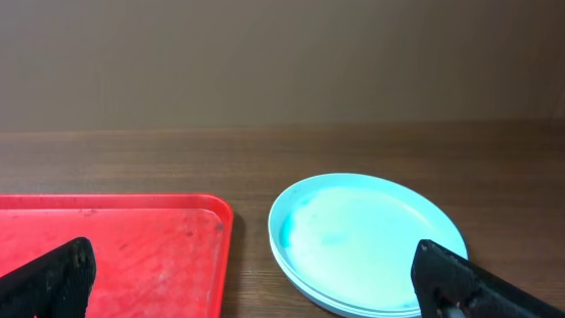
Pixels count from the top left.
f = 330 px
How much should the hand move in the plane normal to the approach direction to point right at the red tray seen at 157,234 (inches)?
4 in left, then 7 in down
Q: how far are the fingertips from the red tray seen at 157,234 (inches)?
12 in
